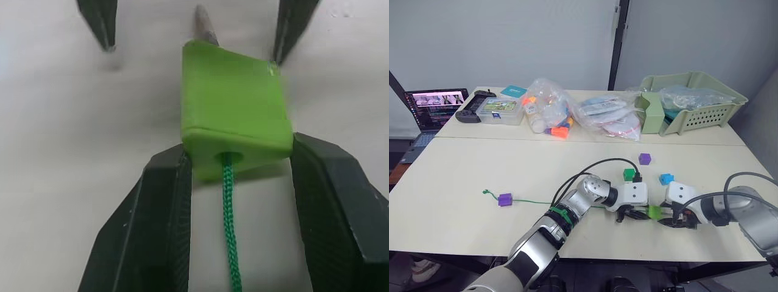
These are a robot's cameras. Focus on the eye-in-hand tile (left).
[request] Does the gap between the lens and the lime green block at 236,109 exceed 50 mm? Return a boolean.
[reply] true
[request] Checking: how far is the spot at 202,127 from my camera right now?
[reply] 87 mm
[request] How far is the spot at 128,116 from me, looking through this camera?
[reply] 129 mm
[request] Depth check: which is nearer the camera, the spot at 72,206 or the spot at 255,147?
[reply] the spot at 255,147
[request] The lime green block at 236,109 and the spot at 202,127: distance?
[reply] 12 mm
[request] Does the spot at 338,169 appear closer to the camera than the spot at 134,39 in this picture? Return a boolean.
[reply] true
[request] the depth at the spot at 188,224?
[reply] 83 mm
